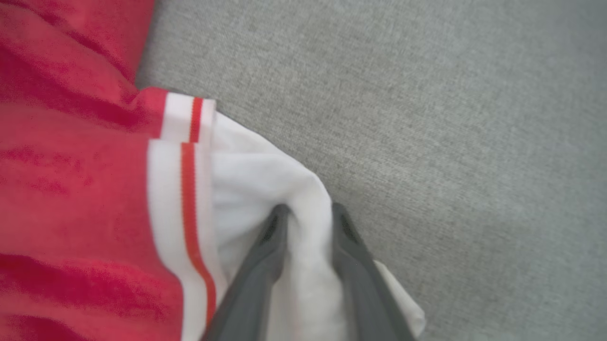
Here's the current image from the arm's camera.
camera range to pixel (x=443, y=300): 97 mm.
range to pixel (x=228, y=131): 87 mm.
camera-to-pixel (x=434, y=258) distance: 98 mm.
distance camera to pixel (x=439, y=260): 98 mm.
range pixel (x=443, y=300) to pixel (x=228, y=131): 112 mm.
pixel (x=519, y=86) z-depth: 112 mm.
